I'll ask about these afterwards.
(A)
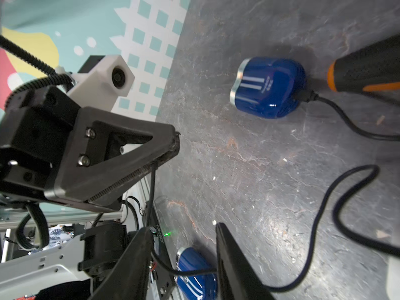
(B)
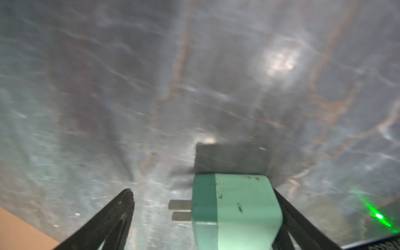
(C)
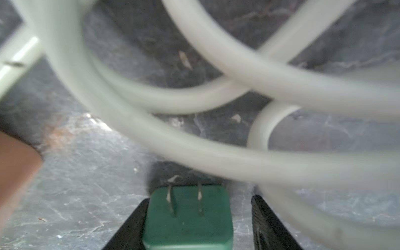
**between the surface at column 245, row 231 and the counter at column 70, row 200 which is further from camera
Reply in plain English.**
In terms of distance to the camera, between the surface at column 245, row 231 and the counter at column 70, row 200 the larger belongs to the surface at column 245, row 231.

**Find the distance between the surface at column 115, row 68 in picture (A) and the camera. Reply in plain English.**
From where the picture was taken, the surface at column 115, row 68 in picture (A) is about 15.8 centimetres away.

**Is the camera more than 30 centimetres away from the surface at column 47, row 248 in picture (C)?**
No

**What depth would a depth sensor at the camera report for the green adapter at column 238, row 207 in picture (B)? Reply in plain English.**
By my estimate, the green adapter at column 238, row 207 in picture (B) is 7.4 centimetres from the camera.

